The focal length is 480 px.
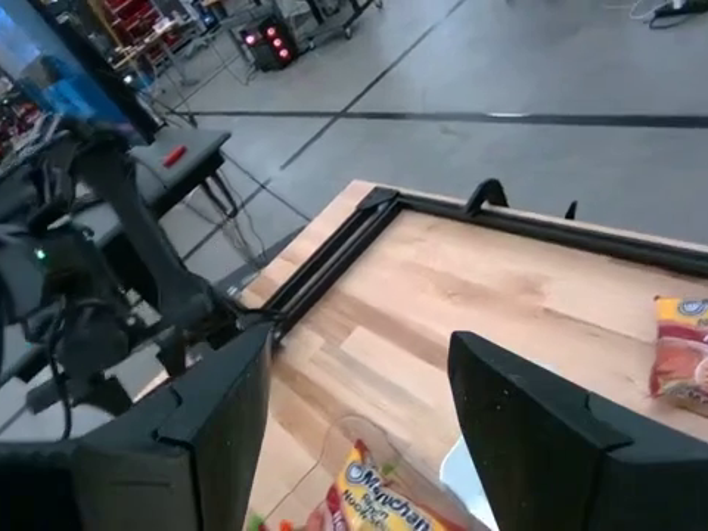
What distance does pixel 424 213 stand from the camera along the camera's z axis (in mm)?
811

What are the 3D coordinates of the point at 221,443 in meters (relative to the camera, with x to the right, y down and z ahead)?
(-0.020, 0.026, 0.070)

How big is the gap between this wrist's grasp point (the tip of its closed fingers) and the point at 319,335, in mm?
616

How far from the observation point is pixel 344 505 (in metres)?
0.41

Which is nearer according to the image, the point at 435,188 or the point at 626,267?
the point at 626,267

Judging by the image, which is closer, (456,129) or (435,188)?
(435,188)

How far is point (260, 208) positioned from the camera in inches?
119.27

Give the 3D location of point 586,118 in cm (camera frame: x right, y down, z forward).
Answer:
(104.3, -66.2, 224.2)

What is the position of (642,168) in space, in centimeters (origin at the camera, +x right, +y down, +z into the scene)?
(108.2, -36.4, 188.7)

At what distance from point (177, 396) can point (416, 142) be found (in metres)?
2.81

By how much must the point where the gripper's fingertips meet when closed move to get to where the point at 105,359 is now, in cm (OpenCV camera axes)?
(-22.0, 6.3, 29.4)

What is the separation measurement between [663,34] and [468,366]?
117.74 inches

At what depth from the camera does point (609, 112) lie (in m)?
2.20

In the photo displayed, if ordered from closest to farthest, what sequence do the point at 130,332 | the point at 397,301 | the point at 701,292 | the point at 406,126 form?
the point at 130,332, the point at 701,292, the point at 397,301, the point at 406,126

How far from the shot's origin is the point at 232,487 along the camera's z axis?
0.08 m

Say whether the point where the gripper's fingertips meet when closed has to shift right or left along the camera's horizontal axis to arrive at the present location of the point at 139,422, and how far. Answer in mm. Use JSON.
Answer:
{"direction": "left", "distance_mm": 30}

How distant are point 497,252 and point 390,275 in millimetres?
160

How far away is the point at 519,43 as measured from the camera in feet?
9.96

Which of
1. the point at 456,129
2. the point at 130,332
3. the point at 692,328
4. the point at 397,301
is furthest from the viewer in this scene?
the point at 456,129

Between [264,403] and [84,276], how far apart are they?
37.7 cm

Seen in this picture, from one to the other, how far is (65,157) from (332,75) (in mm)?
3994

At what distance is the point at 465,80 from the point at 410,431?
113.57 inches

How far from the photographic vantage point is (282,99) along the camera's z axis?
434.6cm

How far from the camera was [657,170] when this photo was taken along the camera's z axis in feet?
6.06

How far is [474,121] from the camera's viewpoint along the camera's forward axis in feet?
8.70

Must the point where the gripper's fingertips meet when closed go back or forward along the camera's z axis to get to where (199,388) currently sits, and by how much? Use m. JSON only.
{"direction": "back", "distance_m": 0.037}

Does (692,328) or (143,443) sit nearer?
(143,443)
